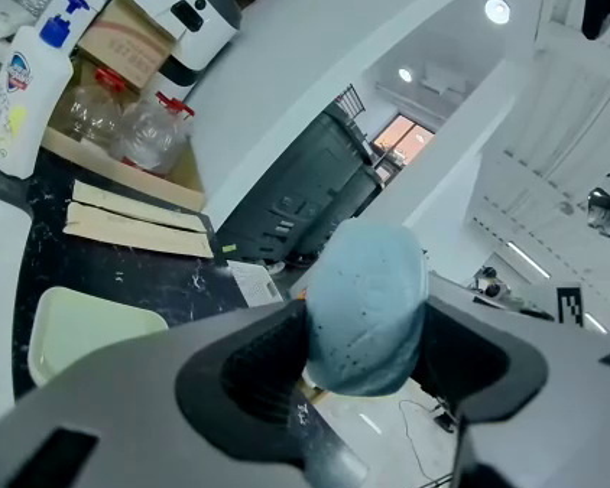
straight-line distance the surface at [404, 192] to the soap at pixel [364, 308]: 1256 mm
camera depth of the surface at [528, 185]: 1897 mm
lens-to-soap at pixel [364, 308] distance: 80 mm
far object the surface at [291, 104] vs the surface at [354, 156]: The surface at [354, 156]
